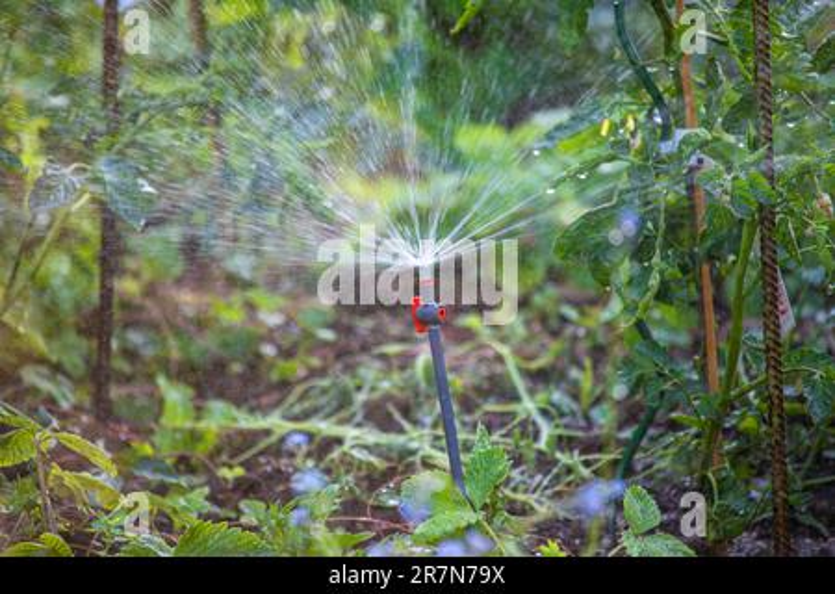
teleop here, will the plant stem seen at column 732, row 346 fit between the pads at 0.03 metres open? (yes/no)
Yes
